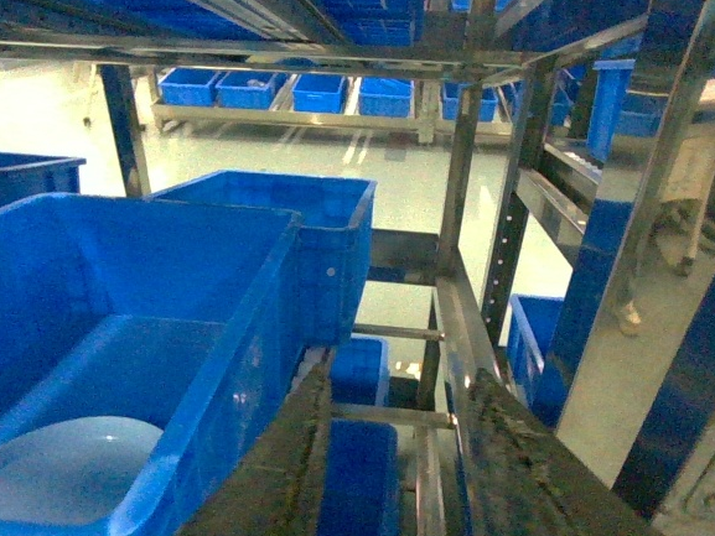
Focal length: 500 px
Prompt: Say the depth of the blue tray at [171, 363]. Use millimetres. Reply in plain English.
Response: Around 579 mm.

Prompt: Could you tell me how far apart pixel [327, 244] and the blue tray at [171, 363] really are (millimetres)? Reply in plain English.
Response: Straight line: 231 mm.

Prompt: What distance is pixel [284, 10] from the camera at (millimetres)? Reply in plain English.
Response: Pixel [284, 10] sits about 310 mm away.

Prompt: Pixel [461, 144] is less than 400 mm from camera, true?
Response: no

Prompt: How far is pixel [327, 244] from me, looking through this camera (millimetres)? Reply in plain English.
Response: Estimated at 600 mm.

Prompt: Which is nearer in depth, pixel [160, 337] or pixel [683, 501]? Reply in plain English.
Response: Pixel [683, 501], I think.

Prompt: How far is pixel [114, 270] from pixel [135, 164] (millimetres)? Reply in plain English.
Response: About 463 mm, straight-line.

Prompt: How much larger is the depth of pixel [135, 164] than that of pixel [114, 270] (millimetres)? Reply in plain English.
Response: Something like 381 mm.

